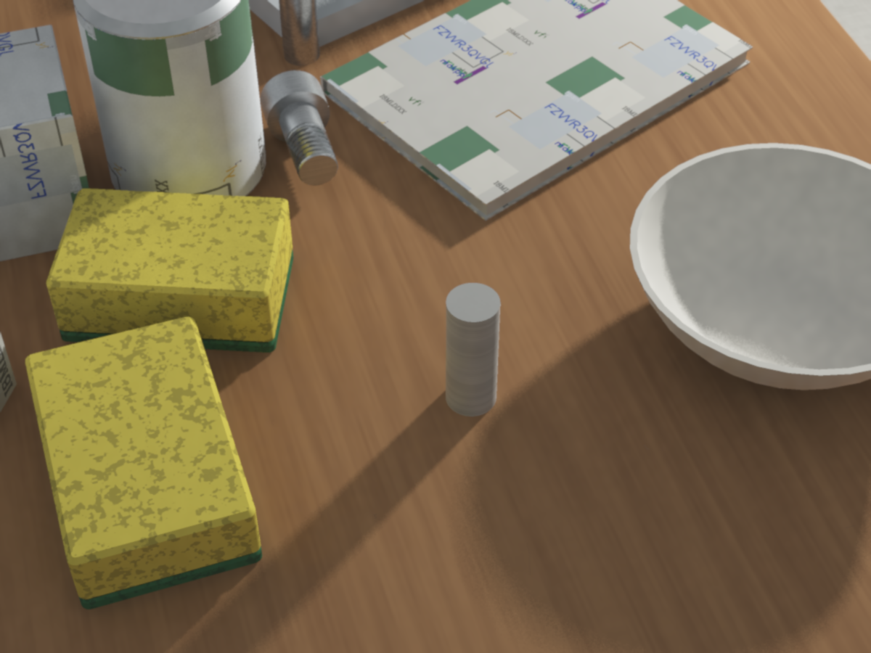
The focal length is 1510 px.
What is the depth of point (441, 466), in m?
0.60
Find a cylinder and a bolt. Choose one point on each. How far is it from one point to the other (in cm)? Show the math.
Cylinder: at (472, 348), depth ≈ 59.1 cm
Bolt: at (300, 123), depth ≈ 71.1 cm
Gap in the image plane ≈ 13.0 cm
Depth gap = 71.1 - 59.1 = 12.0 cm
Straight-line distance = sqrt(gap in the image plane^2 + depth gap^2) = sqrt(13.0^2 + 12.0^2) = 17.7 cm
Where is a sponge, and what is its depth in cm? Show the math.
Pixel: (141, 463)
Edges: (51, 484), (231, 434)
Span in pixels = sqrt((231 - 51)^2 + (484 - 434)^2) = 187 px
True span ≈ 6.9 cm
Distance from the camera = focal length * true span / span in pixels = 1510 * 6.9 / 187 = 55.7 cm
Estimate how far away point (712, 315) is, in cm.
65.5
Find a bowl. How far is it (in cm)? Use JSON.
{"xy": [763, 262], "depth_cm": 67.7}
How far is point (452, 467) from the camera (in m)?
0.60
